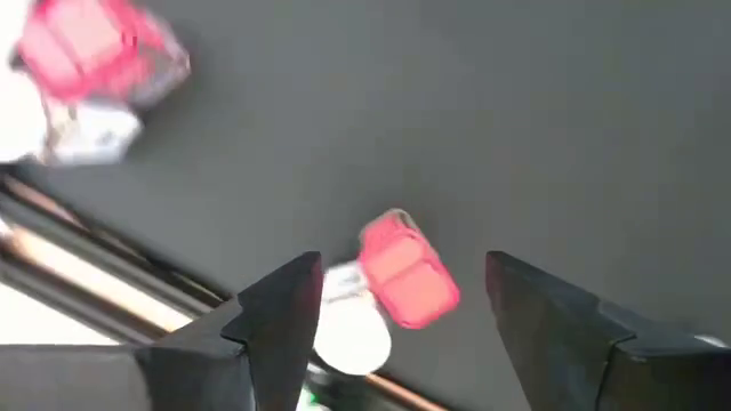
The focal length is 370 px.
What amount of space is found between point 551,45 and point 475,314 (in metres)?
0.24

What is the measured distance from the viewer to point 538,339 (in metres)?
0.08

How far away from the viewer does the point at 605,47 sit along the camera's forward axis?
30.5 cm

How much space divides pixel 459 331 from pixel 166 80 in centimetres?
33.9

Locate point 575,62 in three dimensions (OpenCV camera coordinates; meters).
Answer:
(0.173, -0.123, 0.307)

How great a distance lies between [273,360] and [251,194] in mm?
272

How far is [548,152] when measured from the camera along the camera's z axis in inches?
12.61

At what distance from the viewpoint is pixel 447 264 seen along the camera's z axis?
1.111 feet

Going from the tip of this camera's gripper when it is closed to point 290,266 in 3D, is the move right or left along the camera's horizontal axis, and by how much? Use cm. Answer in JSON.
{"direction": "left", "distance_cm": 3.0}

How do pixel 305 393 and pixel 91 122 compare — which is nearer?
pixel 91 122

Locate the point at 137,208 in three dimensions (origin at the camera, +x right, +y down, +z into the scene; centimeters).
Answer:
(-20.6, -0.1, 32.8)

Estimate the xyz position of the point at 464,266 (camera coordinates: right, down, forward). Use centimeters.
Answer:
(8.8, 5.3, 33.9)

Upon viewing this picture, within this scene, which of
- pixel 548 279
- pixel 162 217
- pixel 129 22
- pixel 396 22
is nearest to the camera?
pixel 548 279

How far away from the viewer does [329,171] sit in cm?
32.3

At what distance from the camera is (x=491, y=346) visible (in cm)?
35.4

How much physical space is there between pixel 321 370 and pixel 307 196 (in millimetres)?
159

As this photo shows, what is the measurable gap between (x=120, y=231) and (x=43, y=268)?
0.242ft

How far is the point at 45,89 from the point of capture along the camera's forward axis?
0.23 meters

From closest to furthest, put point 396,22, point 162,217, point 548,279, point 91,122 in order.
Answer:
point 548,279
point 91,122
point 396,22
point 162,217

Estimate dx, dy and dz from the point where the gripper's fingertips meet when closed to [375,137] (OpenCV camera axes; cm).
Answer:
(-0.4, -8.0, 20.8)

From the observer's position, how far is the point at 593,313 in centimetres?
6.7

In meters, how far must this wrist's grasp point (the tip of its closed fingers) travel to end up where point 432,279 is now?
0.15

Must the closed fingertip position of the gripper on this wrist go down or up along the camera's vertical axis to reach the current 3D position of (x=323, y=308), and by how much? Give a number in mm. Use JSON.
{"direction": "down", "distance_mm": 47}

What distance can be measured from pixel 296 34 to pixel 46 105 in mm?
177

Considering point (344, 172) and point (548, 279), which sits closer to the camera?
point (548, 279)

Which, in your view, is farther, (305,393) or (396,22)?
(305,393)

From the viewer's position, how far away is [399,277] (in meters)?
0.26
